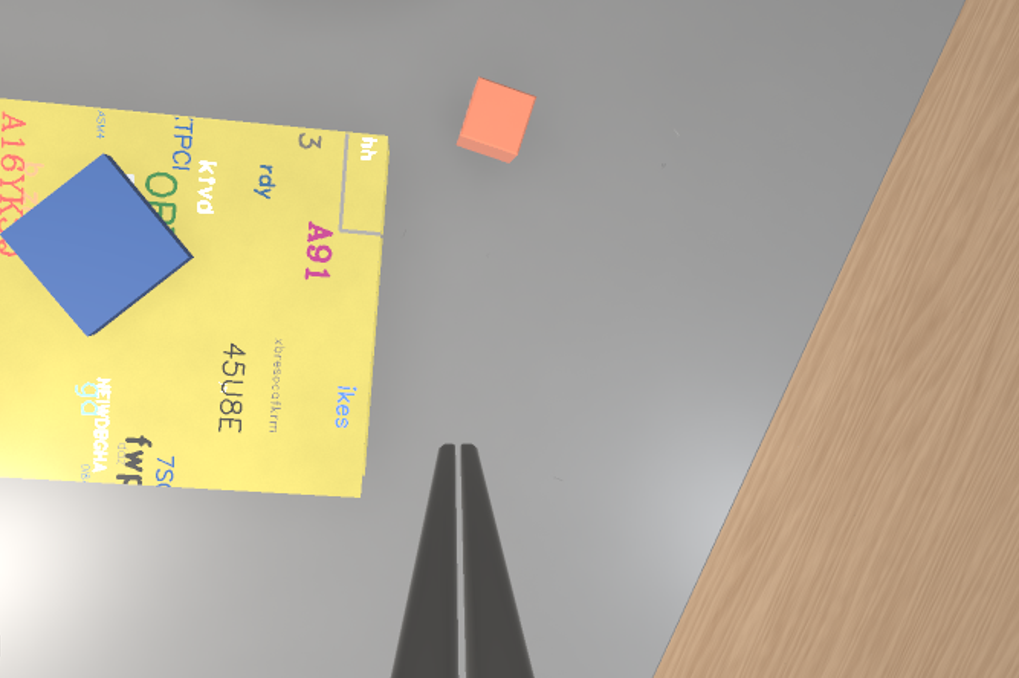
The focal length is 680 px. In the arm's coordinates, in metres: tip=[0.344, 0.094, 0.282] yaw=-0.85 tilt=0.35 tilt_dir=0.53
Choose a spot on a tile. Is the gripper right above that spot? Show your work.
Tile: pixel (97, 245)
Going straight down, the gripper lands at: (426, 336)
Offset right in the image: about -0.142 m
Offset up in the image: about 0.049 m
Image right, in the arm's axes = (cos(yaw), sin(yaw)) = (cos(-0.85), sin(-0.85)) = (0.660, -0.751)
Image up, in the arm's axes = (-sin(yaw), cos(yaw)) = (0.751, 0.660)
Move = offset right * image right + offset up * image up = -0.142 * (0.660, -0.751) + 0.049 * (0.751, 0.660) = (-0.057, 0.139) m
New position = tip + move = (0.344, 0.094) + (-0.057, 0.139) = (0.287, 0.233) m
Length of the move = sqrt((-0.057)^2 + 0.139^2) = 0.150 m
Lined up (within 0.02 m)? 0.150 >= 0.02, so no
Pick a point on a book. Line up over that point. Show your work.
Book: pixel (11, 361)
Going straight down, the gripper lands at: (426, 336)
Offset right in the image: about -0.185 m
Offset up in the image: about -0.001 m
Image right, in the arm's axes = (cos(yaw), sin(yaw)) = (cos(-0.85), sin(-0.85)) = (0.660, -0.751)
Image up, in the arm's axes = (-sin(yaw), cos(yaw)) = (0.751, 0.660)
Move = offset right * image right + offset up * image up = -0.185 * (0.660, -0.751) + (-0.001) * (0.751, 0.660) = (-0.123, 0.138) m
New position = tip + move = (0.344, 0.094) + (-0.123, 0.138) = (0.221, 0.232) m
Length of the move = sqrt((-0.123)^2 + 0.138^2) = 0.185 m
Lined up before moving (within 0.02 m)? 0.185 >= 0.02, so no
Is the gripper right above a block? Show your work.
Block: pixel (495, 119)
Going straight down, the gripper lands at: (426, 336)
Offset right in the image: about 0.033 m
Offset up in the image: about 0.103 m
Image right, in the arm's axes = (cos(yaw), sin(yaw)) = (cos(-0.85), sin(-0.85)) = (0.660, -0.751)
Image up, in the arm's axes = (-sin(yaw), cos(yaw)) = (0.751, 0.660)
Move = offset right * image right + offset up * image up = 0.033 * (0.660, -0.751) + 0.103 * (0.751, 0.660) = (0.099, 0.043) m
New position = tip + move = (0.344, 0.094) + (0.099, 0.043) = (0.443, 0.137) m
Length of the move = sqrt(0.099^2 + 0.043^2) = 0.108 m
Lined up (within 0.02 m)? 0.108 >= 0.02, so no
